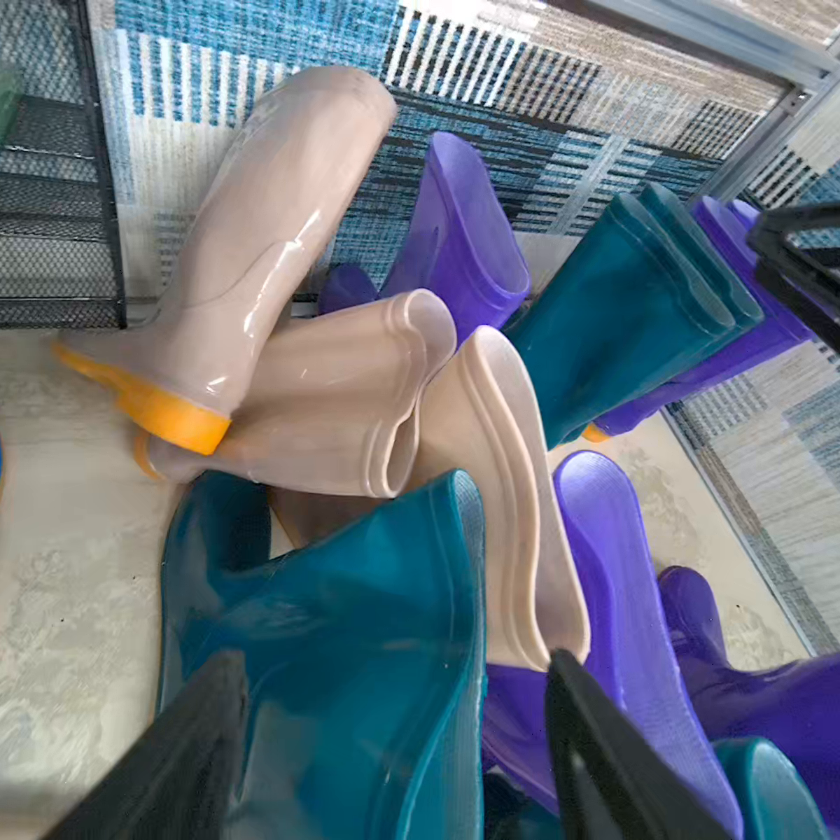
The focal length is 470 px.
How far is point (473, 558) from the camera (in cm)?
23.1
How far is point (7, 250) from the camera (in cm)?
43.0
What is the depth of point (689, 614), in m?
0.51
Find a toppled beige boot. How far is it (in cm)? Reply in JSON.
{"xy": [175, 365], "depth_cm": 31.6}
